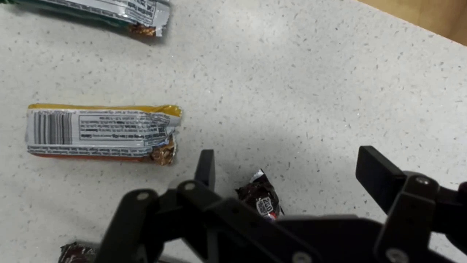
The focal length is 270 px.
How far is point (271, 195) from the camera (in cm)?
21.2
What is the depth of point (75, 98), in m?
0.22
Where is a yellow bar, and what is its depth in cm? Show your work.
Location: (102, 128)
Edges: (26, 127), (174, 135)
Apparent span = sqrt((174 - 26)^2 + (135 - 127)^2) = 148 px
True span ≈ 10.8 cm
Distance = focal length * true span / apparent span = 270 * 10.8 / 148 = 19.7 cm
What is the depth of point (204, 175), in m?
0.13
